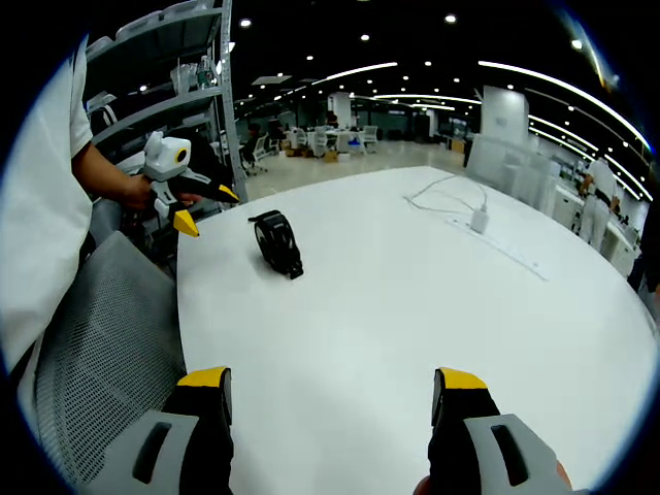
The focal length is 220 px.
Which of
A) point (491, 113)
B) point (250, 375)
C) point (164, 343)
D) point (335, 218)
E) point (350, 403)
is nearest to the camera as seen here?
point (350, 403)

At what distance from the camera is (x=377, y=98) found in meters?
4.296

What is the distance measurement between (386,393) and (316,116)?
230.00 inches

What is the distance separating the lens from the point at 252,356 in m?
0.218

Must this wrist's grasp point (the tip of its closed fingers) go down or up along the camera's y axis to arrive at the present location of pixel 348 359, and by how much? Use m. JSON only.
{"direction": "down", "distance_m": 0.041}

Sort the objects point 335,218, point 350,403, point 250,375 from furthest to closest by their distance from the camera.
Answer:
point 335,218
point 250,375
point 350,403

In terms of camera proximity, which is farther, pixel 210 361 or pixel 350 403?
pixel 210 361

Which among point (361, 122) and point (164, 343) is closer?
point (164, 343)

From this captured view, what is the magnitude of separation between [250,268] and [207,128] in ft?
5.003

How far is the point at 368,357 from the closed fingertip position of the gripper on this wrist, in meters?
0.106

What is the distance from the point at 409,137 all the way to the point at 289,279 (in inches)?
230.18

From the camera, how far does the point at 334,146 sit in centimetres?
372.8

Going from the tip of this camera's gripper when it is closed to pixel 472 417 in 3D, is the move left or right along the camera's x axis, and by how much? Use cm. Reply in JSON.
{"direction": "right", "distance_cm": 5.2}

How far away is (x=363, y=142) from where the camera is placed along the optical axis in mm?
3836

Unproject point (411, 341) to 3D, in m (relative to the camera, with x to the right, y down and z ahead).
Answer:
(0.092, 0.091, 0.229)

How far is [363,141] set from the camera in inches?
150.97

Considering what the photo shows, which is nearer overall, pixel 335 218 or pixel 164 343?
pixel 164 343

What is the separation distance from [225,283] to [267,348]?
146 mm

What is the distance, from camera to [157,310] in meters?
0.255

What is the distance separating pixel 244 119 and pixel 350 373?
5.784 m

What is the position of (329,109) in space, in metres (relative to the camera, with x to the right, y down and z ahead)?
(-0.057, -3.741, 4.409)

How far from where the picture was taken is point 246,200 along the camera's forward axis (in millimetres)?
1030

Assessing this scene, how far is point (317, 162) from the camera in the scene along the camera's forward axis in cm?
373.0

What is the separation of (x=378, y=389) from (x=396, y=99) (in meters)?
6.138

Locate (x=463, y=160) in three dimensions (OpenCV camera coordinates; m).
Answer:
(3.043, -2.364, 3.983)

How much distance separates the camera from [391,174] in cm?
79.4

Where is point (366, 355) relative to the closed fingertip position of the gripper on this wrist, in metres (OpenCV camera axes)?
(0.033, 0.038, 0.094)
